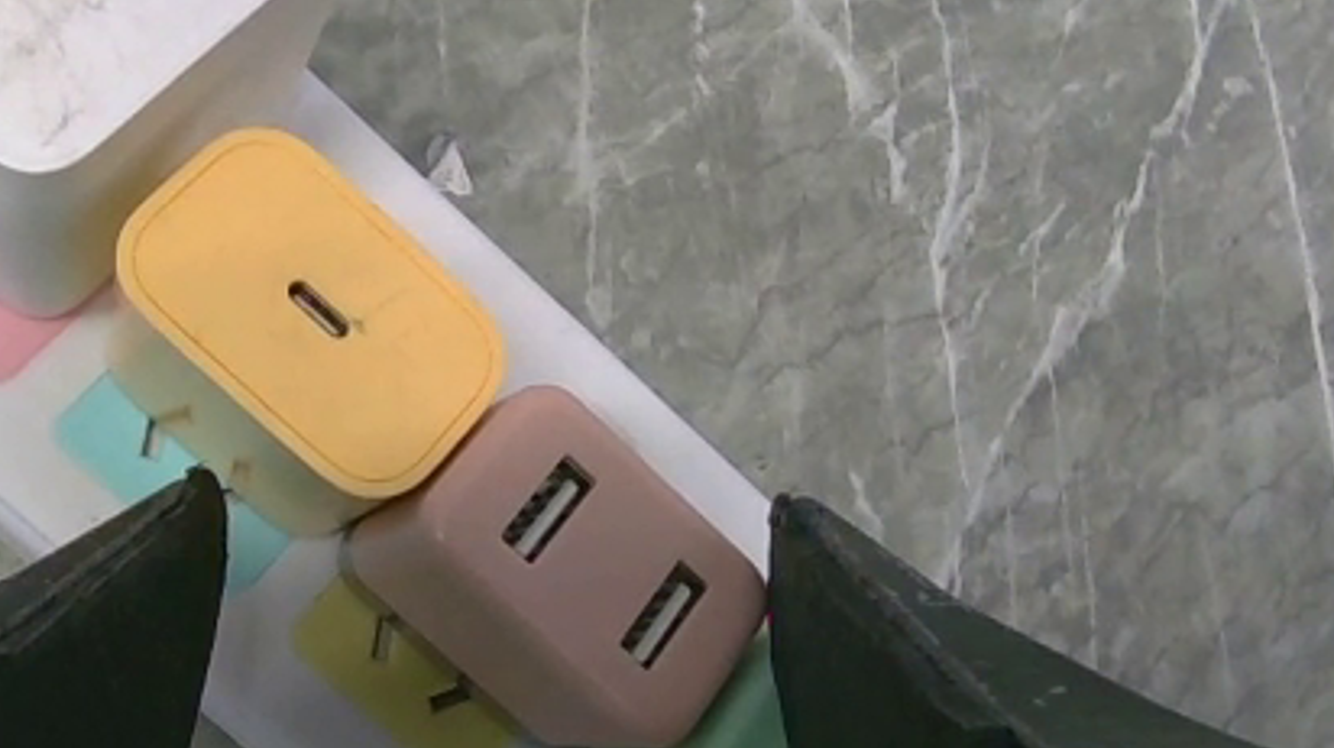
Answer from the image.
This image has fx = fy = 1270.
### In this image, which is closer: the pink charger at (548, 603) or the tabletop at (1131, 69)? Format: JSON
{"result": "pink charger"}

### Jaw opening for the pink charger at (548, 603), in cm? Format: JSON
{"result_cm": 4}

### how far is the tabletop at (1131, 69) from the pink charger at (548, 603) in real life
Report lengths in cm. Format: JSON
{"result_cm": 23}

